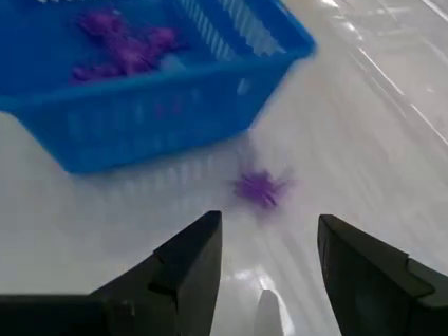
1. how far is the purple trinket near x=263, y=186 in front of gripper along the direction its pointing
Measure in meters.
The remaining forward travel before the fingers are even with the purple trinket near x=263, y=186 is 0.056 meters.
